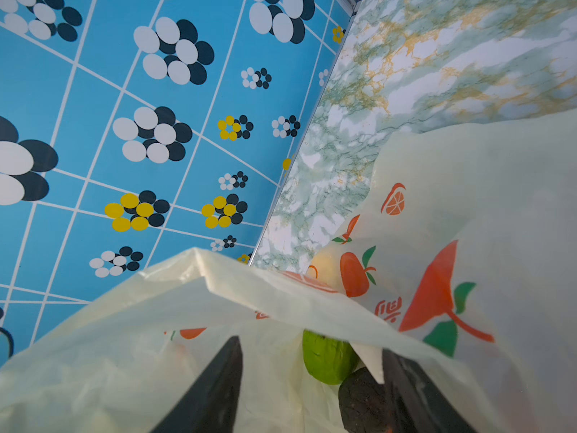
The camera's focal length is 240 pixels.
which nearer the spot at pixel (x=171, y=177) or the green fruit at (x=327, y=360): the green fruit at (x=327, y=360)
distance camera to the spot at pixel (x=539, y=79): 0.201 m
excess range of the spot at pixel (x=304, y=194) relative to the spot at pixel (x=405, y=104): 0.139 m
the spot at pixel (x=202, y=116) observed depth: 0.490 m
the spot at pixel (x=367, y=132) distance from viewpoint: 0.362 m
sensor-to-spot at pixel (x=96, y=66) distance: 0.402 m
